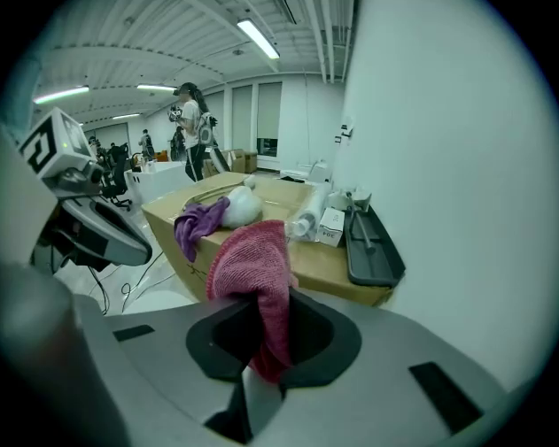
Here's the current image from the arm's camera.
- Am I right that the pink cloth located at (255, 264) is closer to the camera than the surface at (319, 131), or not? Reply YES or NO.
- YES
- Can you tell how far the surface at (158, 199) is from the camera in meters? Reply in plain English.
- The distance from the camera to the surface at (158, 199) is 0.47 meters.
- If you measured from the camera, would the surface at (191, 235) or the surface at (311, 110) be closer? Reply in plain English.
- Of the surface at (191, 235) and the surface at (311, 110), the camera is closer to the surface at (191, 235).
